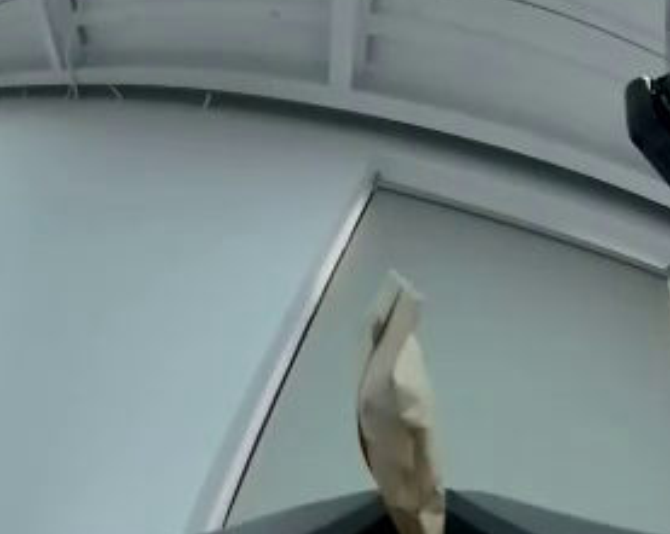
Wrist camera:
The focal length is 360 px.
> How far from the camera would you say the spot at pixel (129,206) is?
137.1 centimeters
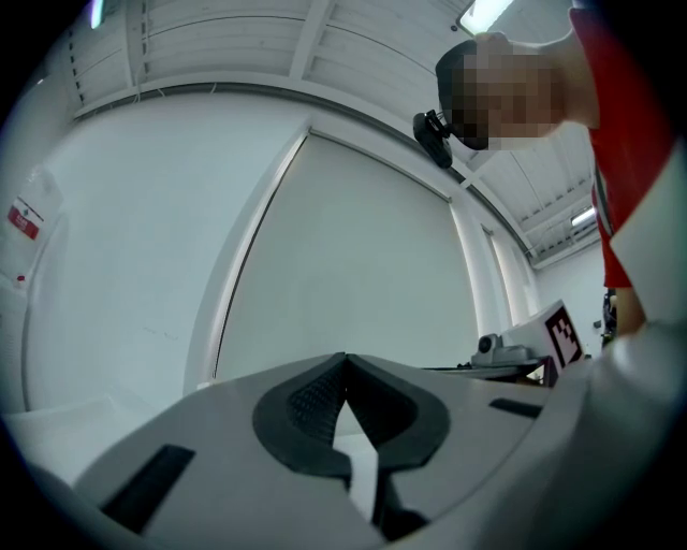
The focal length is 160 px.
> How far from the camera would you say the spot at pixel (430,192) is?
143.7 centimeters
